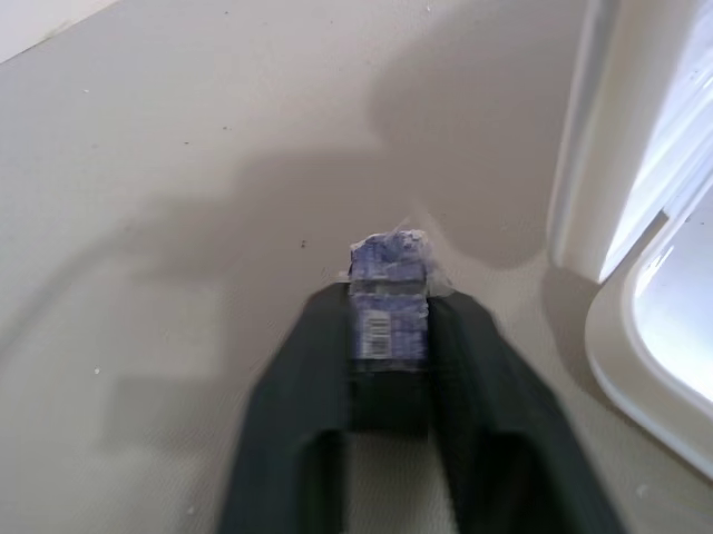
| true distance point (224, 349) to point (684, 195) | 0.11 m |
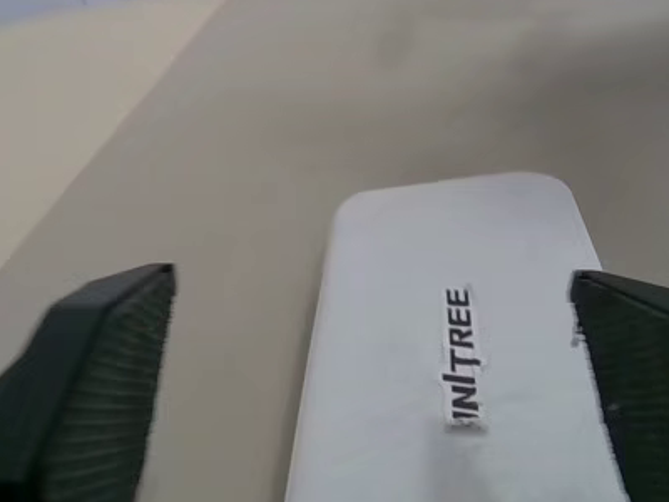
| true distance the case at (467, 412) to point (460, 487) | 0.02 m |
